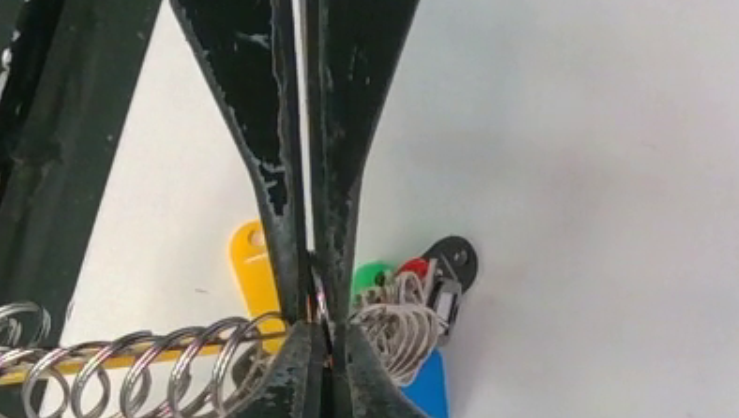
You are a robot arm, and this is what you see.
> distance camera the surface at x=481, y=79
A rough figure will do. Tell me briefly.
31 cm or so.
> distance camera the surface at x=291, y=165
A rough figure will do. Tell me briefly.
14 cm or so.
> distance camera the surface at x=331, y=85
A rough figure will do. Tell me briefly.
13 cm or so.
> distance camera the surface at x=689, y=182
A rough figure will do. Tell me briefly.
32 cm or so.
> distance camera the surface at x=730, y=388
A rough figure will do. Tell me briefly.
31 cm or so.
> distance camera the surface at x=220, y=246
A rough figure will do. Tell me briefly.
28 cm or so.
